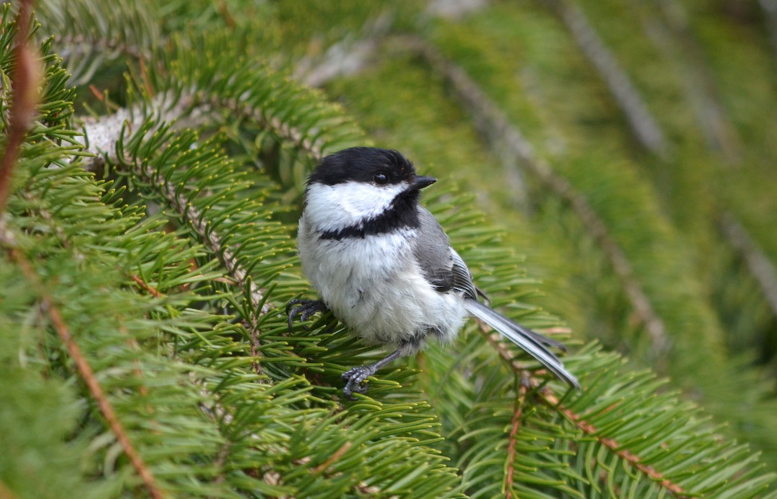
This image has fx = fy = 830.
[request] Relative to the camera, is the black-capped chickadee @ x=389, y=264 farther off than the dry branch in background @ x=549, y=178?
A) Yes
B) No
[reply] B
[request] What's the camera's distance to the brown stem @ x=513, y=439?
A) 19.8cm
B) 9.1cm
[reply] A
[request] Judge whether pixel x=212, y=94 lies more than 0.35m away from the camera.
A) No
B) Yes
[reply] A
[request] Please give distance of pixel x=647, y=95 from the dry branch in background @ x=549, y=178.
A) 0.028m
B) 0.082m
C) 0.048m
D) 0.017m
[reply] B
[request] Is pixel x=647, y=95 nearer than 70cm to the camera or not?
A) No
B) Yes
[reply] B
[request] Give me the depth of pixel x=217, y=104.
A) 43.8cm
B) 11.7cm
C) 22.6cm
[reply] C
